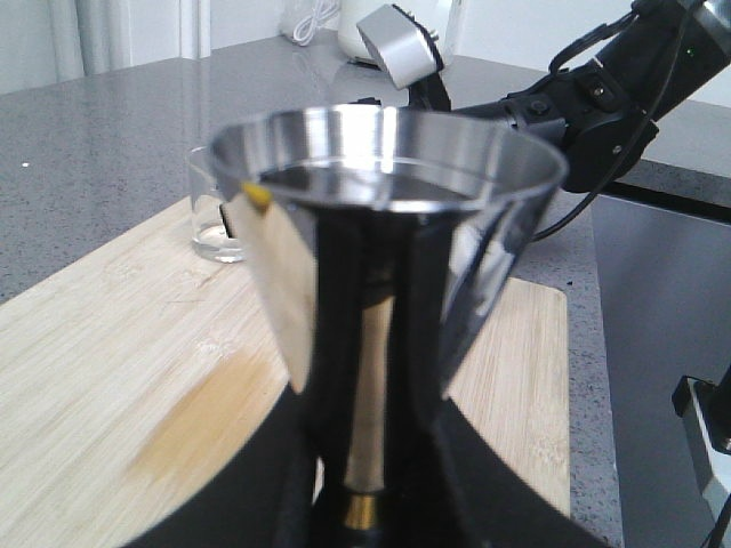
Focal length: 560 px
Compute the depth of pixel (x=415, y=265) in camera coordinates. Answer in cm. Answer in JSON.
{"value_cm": 6.4}
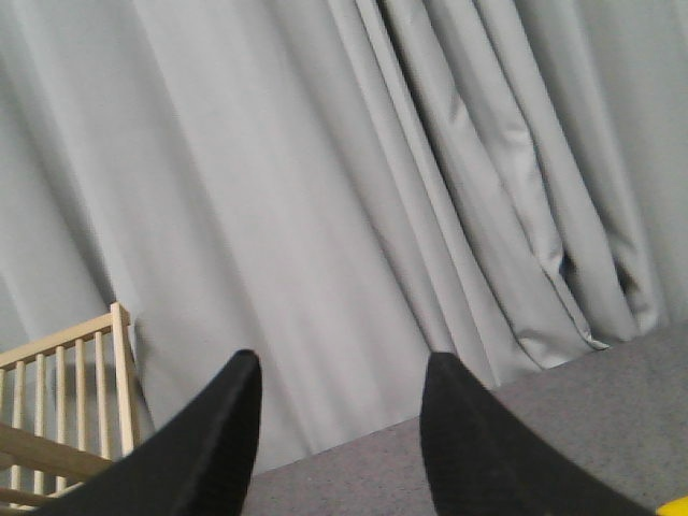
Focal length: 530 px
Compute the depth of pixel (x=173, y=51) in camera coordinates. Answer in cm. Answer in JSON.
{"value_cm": 63.8}
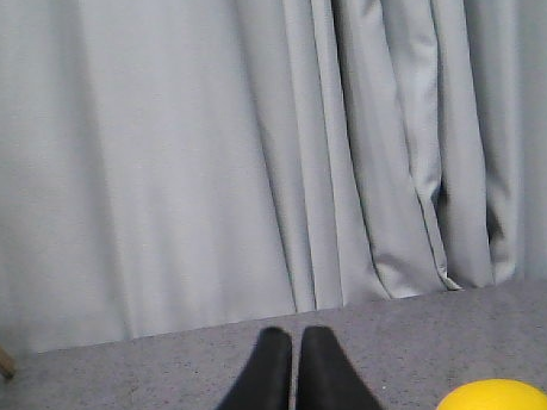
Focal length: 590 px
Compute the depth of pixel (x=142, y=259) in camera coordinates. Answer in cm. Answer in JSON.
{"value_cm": 69.5}
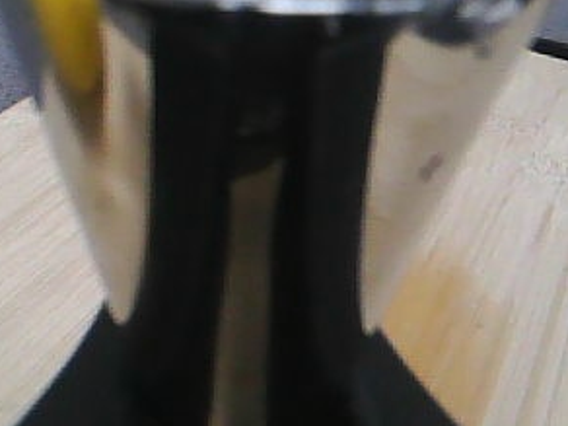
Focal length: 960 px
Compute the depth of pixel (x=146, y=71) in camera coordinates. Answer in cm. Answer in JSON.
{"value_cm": 6.2}
